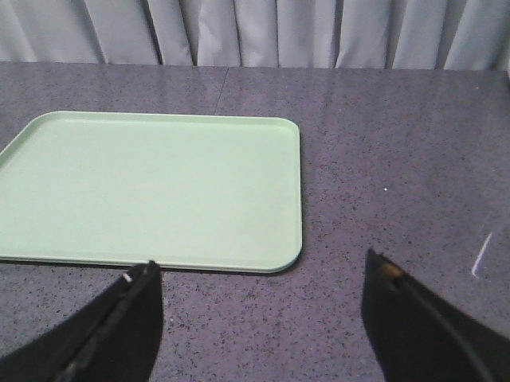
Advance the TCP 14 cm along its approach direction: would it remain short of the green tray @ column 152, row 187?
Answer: yes
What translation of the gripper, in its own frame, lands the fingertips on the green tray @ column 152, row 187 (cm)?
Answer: left by 12.1 cm; down by 9.5 cm; forward by 32.5 cm
